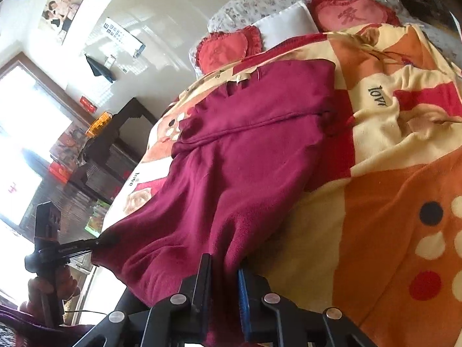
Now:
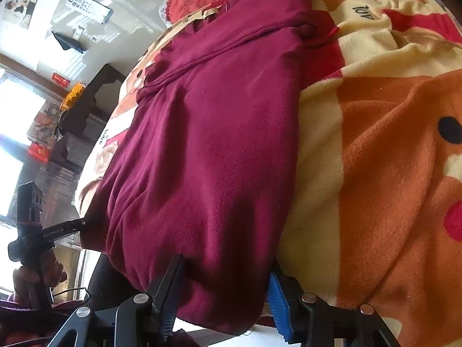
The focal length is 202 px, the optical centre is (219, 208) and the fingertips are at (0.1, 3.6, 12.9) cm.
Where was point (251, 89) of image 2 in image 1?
[279, 175]
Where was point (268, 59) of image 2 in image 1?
[294, 148]
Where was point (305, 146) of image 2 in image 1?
[314, 235]
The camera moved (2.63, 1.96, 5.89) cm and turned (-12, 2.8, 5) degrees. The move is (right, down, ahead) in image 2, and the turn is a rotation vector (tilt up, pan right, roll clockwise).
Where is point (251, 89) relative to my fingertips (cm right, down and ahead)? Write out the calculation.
Match in image 1: (279, 175)
Lens distortion: too large to triangulate
Depth ≈ 15.5 cm
Right of the camera ≈ 2.9 cm
Down from the camera ≈ -10.6 cm
From the fingertips = (right, down, depth) - fingertips = (2.9, -10.6, 15.5) - (0.1, 3.6, 12.9) = (2.8, -14.2, 2.6) cm
Between the fingers? no
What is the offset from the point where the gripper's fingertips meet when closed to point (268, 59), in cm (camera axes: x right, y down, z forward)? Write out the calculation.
Match in image 1: (294, 148)
Lens distortion: too large to triangulate
Depth ≈ 16.1 cm
Right of the camera ≈ 5.0 cm
Down from the camera ≈ -15.3 cm
From the fingertips = (right, down, depth) - fingertips = (5.0, -15.3, 16.1) - (0.1, 3.6, 12.9) = (4.9, -18.9, 3.2) cm
Between the fingers? no
